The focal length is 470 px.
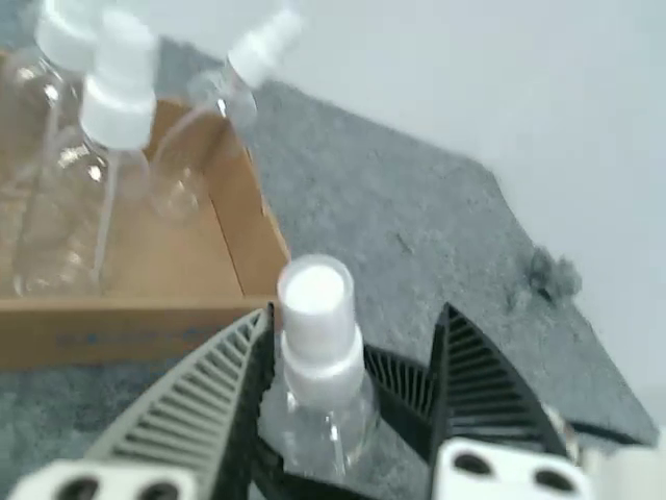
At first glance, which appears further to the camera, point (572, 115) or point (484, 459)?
point (572, 115)

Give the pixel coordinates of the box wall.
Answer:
(251, 219)

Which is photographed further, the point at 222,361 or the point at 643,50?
the point at 643,50

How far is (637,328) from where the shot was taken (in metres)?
0.618

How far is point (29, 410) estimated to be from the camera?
0.196 meters

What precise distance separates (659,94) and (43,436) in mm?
754

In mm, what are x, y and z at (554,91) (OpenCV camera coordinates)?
(350, -260, 745)

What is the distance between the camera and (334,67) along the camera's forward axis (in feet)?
1.988

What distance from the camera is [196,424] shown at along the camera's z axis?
82 mm

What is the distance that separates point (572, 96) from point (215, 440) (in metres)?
0.795

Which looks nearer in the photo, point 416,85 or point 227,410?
point 227,410

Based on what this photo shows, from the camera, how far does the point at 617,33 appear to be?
662 millimetres

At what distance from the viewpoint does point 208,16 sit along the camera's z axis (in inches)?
19.92

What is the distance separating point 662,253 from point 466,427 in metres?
0.659

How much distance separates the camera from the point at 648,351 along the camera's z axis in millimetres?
605

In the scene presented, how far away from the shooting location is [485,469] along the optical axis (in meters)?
0.071

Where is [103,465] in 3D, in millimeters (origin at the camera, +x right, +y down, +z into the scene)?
(-35, 32, 71)

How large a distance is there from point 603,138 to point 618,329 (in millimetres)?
272
